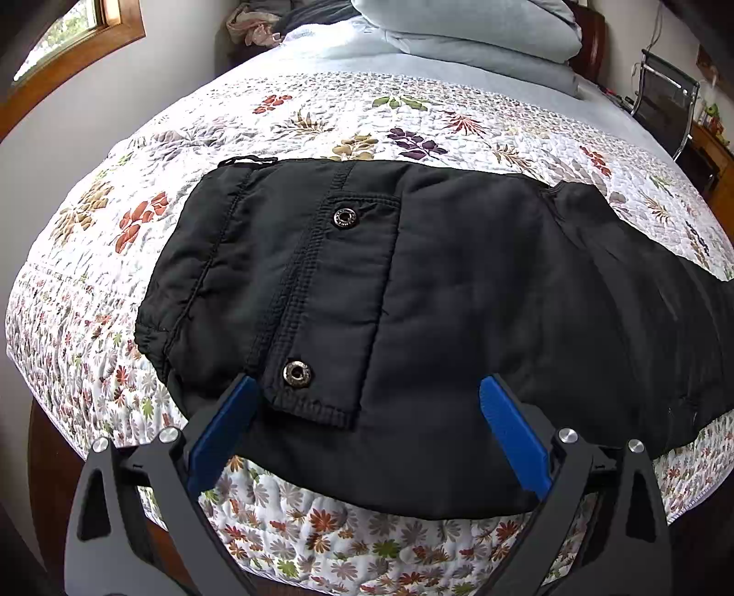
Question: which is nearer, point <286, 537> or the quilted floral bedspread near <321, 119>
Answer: Point <286, 537> is closest.

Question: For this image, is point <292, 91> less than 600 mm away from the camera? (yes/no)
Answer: Yes

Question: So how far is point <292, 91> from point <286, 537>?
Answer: Best guess: 583 mm.

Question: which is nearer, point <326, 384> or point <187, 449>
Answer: Point <187, 449>, it seems.

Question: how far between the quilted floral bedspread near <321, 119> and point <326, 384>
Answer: Straight line: 348 mm.

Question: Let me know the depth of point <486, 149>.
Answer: Close to 290 mm.

